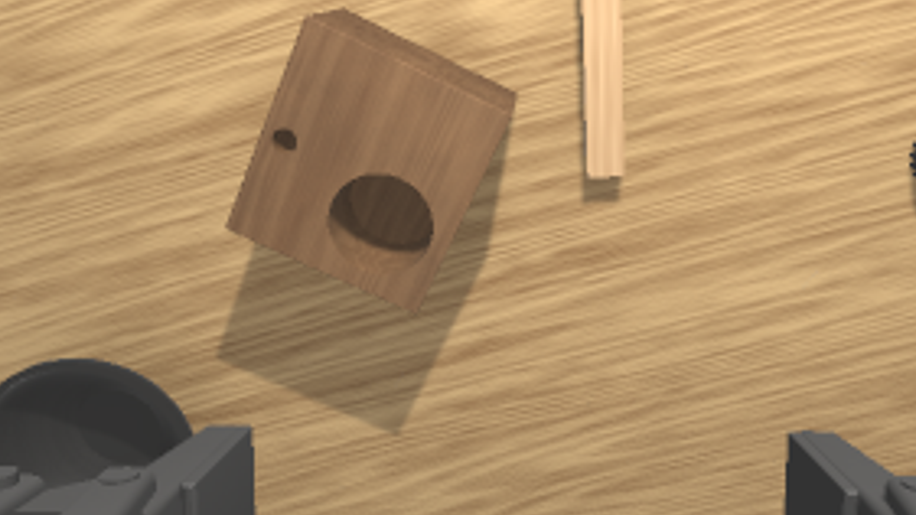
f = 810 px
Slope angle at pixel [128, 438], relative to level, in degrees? 0°
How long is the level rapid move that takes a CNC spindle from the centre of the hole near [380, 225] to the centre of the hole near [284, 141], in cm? 6 centimetres
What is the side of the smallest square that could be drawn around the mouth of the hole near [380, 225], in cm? 5 centimetres
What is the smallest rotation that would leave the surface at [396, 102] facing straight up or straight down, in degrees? 0°
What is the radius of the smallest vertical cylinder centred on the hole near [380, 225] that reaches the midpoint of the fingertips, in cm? 8 centimetres
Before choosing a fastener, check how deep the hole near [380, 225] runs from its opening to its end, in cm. 5 centimetres
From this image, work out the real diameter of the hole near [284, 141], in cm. 1 centimetre
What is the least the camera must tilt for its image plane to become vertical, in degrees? 70°
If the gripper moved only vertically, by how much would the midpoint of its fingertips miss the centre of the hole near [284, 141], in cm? 11 centimetres
